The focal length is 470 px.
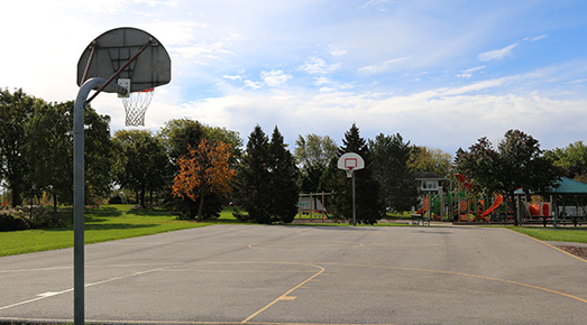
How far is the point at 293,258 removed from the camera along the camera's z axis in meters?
15.3

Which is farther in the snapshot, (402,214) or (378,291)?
(402,214)

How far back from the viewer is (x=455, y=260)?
48.0 feet

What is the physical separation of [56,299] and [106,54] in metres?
4.82

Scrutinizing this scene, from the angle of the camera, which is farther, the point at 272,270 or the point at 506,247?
the point at 506,247

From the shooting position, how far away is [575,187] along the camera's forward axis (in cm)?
3743

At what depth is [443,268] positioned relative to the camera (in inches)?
513

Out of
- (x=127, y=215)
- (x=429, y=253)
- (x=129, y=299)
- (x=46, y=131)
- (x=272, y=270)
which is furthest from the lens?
(x=127, y=215)

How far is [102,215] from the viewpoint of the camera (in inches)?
2095

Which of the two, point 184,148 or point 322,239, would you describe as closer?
point 322,239

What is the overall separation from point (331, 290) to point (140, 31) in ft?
20.5

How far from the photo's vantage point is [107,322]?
24.7 feet

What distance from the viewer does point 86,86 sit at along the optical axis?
7.42 m

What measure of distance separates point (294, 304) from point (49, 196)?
43177 mm

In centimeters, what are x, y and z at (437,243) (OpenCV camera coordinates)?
(598, 339, 1971)

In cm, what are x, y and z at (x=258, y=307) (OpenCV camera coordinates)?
(-61, 256, 837)

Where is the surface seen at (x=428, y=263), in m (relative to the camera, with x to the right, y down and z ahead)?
(3.97, 2.99, 13.95)

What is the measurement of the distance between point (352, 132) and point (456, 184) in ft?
123

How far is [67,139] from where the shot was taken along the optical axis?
1701 inches

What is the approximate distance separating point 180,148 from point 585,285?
39567 mm

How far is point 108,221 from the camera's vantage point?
43.4 m

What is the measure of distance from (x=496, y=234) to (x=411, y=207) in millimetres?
35479

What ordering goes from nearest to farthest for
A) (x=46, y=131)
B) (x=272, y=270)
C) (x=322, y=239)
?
(x=272, y=270) < (x=322, y=239) < (x=46, y=131)
